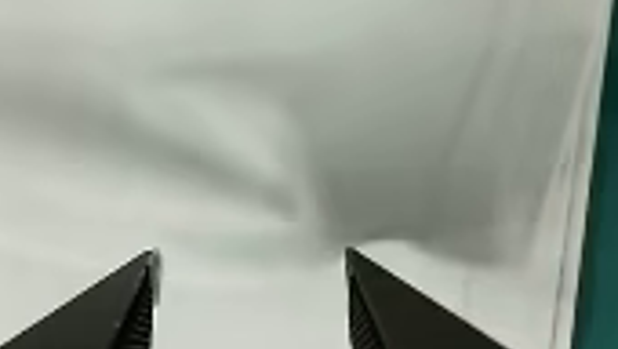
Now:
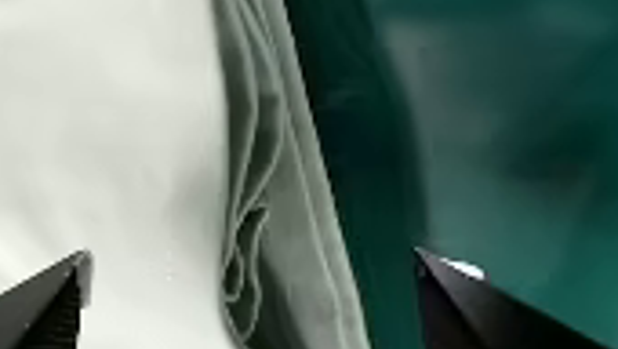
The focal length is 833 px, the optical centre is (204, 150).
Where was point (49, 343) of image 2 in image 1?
on the gripper
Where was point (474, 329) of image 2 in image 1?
on the gripper
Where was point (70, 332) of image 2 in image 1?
on the gripper
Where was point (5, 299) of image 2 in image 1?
on the gripper
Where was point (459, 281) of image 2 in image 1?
on the gripper
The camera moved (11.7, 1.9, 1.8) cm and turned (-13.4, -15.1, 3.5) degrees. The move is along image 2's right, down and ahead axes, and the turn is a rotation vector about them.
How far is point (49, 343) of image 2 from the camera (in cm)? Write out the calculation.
In image 1: it moves with the camera, so can't triangulate
Depth ≈ 14.4 cm
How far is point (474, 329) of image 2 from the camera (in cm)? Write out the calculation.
In image 1: it moves with the camera, so can't triangulate
Depth ≈ 13.0 cm
